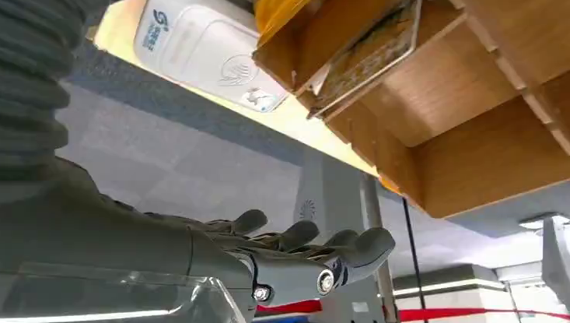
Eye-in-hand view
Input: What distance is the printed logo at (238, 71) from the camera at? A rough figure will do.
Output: Roughly 25 centimetres from the viewpoint.
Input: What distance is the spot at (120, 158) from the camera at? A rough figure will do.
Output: Roughly 194 centimetres from the viewpoint.
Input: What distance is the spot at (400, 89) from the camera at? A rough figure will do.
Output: Roughly 22 centimetres from the viewpoint.
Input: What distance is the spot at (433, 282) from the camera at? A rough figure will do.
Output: Roughly 483 centimetres from the viewpoint.
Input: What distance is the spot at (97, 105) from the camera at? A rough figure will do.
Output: Roughly 150 centimetres from the viewpoint.
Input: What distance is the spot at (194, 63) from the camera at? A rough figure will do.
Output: Roughly 25 centimetres from the viewpoint.
